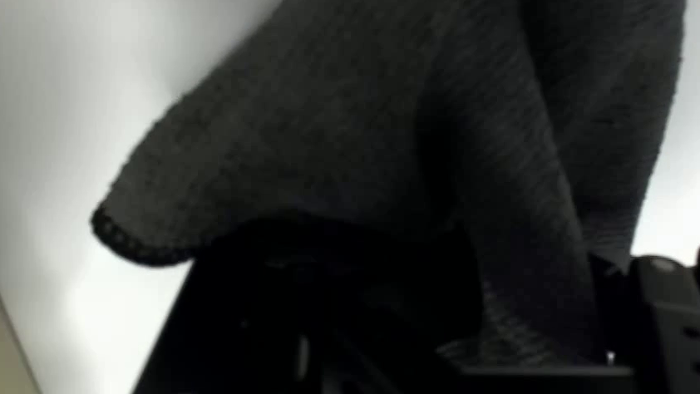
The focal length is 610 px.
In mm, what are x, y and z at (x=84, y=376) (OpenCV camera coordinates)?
(-77, 52, 181)

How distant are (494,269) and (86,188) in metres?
0.102

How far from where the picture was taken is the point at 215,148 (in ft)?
0.361

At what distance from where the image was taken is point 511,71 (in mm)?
115

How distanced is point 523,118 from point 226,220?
2.39 inches

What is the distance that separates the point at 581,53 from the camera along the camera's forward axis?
0.396 ft

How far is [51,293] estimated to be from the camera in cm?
16.6

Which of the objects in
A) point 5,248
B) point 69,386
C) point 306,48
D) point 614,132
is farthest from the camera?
point 69,386

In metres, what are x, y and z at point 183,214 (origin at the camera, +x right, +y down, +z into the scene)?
(-0.031, 0.003, 0.113)

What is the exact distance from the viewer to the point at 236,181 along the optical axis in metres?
0.113

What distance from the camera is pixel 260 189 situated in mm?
117

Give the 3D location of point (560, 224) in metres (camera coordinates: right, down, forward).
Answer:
(0.043, 0.006, 0.123)

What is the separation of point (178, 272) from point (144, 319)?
18 millimetres

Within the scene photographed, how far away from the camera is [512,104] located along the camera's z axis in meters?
0.116

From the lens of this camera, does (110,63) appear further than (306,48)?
Yes

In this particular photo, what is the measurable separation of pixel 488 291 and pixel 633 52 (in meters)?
0.058

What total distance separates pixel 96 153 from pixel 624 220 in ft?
0.425

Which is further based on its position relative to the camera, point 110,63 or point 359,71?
point 110,63

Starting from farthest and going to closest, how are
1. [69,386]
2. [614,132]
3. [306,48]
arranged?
[69,386], [614,132], [306,48]

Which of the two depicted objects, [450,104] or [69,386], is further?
[69,386]

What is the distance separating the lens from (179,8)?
139 millimetres

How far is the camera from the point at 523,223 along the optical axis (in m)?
0.123

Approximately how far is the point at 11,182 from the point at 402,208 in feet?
0.317
